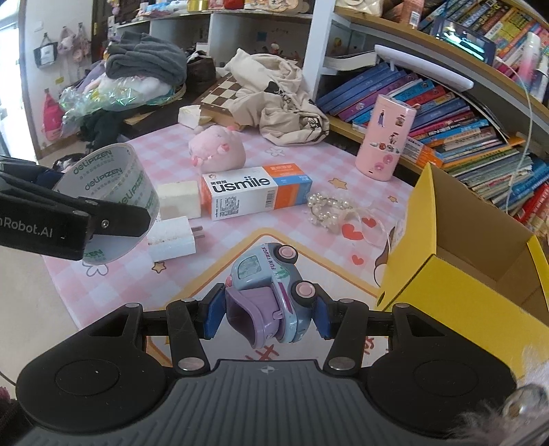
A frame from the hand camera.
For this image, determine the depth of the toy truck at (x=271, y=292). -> approx. 12.3 cm
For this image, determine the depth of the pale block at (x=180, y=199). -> approx. 29.6 cm
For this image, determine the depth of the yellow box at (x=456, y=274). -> approx. 15.1 cm
